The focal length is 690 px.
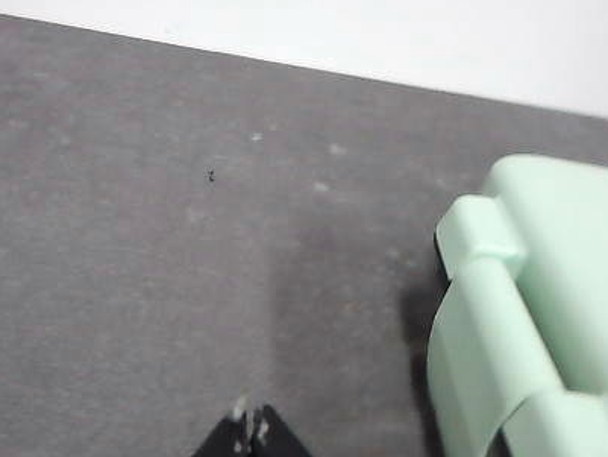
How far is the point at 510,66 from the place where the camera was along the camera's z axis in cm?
72.8

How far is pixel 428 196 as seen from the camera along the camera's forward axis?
50.9 cm

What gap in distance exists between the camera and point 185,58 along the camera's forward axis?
67.6 centimetres

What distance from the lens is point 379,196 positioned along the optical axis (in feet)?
1.623

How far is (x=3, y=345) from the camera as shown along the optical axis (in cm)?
29.7

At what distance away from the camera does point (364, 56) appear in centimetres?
71.8

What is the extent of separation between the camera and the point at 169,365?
309mm

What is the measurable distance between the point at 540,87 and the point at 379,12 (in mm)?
186

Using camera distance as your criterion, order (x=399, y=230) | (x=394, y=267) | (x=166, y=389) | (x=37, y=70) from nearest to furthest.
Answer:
(x=166, y=389) → (x=394, y=267) → (x=399, y=230) → (x=37, y=70)

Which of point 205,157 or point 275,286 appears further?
point 205,157

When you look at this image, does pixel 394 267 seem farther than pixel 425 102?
No

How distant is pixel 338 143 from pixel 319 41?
188 millimetres

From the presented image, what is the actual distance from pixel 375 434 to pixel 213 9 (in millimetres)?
510

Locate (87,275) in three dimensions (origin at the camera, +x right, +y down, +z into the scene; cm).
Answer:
(-11.3, 2.4, 35.1)

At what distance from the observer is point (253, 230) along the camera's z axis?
42.4 cm

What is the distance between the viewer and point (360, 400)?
315 mm

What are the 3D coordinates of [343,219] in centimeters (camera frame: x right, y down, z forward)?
(2.6, -0.6, 45.6)

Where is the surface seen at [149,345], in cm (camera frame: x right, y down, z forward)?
(-7.3, 5.5, 31.7)

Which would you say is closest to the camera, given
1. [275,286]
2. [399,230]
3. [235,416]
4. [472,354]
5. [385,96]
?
[235,416]

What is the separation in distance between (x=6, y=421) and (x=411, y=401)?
0.583ft

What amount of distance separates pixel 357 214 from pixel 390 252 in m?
0.046

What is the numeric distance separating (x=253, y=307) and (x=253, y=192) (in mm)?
128

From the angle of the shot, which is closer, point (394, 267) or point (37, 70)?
point (394, 267)
